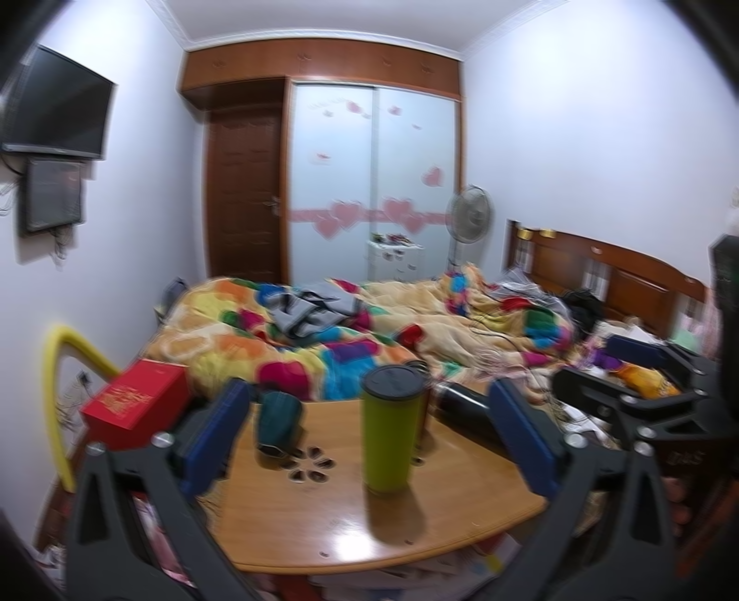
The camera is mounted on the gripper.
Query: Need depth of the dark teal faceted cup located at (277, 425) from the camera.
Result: 36.2 centimetres
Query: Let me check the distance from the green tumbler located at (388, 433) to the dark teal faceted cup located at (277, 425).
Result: 18.3 centimetres
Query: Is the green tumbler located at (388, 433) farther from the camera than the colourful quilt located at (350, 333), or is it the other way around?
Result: The colourful quilt
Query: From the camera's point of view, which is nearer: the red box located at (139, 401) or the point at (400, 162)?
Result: The red box located at (139, 401)
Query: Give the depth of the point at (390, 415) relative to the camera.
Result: 25.7 centimetres
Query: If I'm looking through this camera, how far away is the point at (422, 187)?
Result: 230.1 centimetres
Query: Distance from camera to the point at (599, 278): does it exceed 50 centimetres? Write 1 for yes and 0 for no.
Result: 1
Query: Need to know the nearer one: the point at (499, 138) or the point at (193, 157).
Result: The point at (499, 138)
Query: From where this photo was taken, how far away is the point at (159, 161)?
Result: 150.7 centimetres
